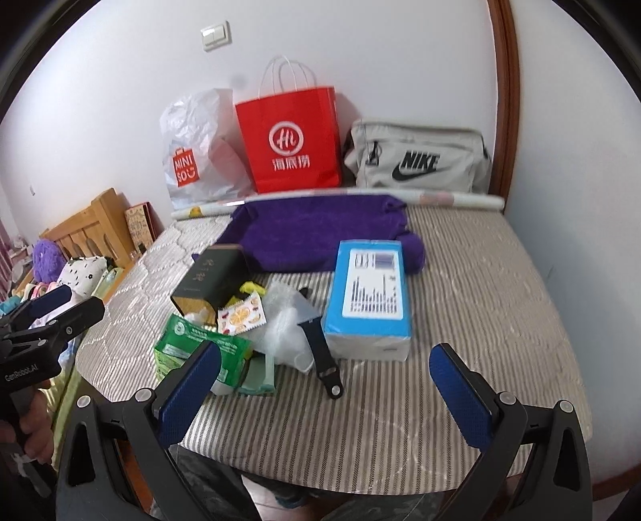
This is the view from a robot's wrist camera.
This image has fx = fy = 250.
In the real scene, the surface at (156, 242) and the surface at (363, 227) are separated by 54 cm, point to point.
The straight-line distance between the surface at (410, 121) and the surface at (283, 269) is 45 cm.
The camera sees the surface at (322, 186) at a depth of 60 cm.
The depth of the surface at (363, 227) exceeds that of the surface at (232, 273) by 13 cm.
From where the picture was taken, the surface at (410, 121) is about 47 cm away.
